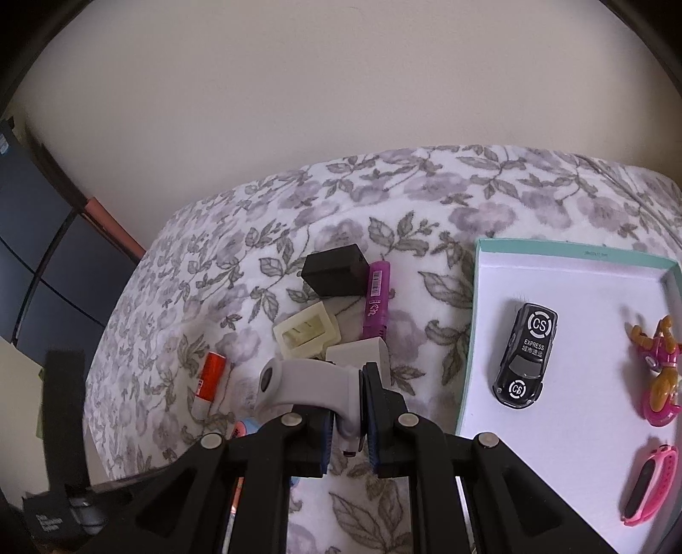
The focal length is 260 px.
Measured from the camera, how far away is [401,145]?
35.6 cm

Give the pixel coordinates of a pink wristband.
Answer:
(650,486)

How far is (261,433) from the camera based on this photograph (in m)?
0.071

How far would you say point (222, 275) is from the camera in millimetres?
358

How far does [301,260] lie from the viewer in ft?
0.982

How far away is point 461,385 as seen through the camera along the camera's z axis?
0.549 feet

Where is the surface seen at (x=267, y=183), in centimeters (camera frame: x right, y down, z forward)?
(-15.6, -23.2, 46.9)

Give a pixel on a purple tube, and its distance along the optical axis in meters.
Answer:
[375, 298], 0.221 meters

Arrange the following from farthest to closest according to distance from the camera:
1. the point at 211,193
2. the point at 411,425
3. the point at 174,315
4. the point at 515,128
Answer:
the point at 211,193 > the point at 174,315 > the point at 515,128 > the point at 411,425

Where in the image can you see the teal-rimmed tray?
(469, 341)

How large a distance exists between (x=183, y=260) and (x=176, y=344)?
0.716ft

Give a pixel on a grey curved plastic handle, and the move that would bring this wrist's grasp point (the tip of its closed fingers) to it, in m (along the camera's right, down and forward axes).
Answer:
(307, 379), offset (-0.015, -0.008, -0.040)

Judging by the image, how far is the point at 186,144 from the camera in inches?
18.98

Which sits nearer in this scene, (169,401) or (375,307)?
(375,307)

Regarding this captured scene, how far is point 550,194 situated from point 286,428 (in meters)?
0.321

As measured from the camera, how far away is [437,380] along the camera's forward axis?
0.577 feet

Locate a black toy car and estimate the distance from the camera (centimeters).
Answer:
(527,354), 13.1 centimeters

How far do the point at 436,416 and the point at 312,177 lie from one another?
15.30 inches

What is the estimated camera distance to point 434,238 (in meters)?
0.242

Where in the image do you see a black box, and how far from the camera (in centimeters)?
(335,275), 22.1 centimeters

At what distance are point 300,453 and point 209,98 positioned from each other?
23.56 inches

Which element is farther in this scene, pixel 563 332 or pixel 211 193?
pixel 211 193

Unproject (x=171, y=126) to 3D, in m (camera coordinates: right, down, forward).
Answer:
(-0.435, -0.433, 0.436)
